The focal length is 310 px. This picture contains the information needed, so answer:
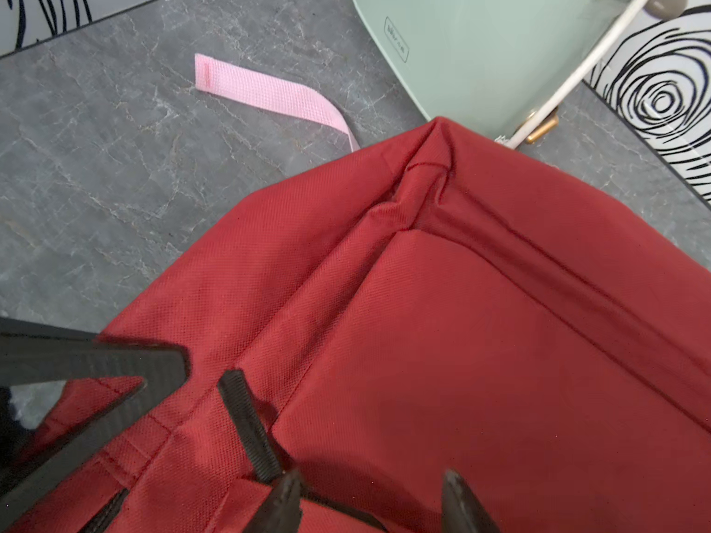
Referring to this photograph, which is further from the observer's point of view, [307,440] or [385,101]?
[385,101]

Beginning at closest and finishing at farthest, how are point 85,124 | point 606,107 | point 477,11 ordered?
point 477,11 < point 85,124 < point 606,107

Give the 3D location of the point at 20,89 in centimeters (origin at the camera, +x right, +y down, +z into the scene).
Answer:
(-26.7, -13.2, 26.7)

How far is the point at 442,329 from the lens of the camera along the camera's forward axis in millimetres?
182

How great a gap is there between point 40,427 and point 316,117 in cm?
26.3

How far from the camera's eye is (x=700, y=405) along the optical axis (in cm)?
17.9

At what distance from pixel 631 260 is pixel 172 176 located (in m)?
0.33

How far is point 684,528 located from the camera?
162 mm

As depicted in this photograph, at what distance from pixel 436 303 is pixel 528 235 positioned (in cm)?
7.0

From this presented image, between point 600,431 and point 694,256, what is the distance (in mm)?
271

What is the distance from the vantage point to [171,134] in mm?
271

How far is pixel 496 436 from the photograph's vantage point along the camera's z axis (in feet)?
0.58

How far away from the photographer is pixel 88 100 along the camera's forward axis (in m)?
0.27

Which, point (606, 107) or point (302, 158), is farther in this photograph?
point (606, 107)

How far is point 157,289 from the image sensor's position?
0.14m

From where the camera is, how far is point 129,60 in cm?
28.6

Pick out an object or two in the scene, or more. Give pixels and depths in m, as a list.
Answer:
- black pull strap [243,423]: 0.139 m

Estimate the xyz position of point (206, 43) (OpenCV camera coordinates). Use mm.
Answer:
(-136, -193, 299)
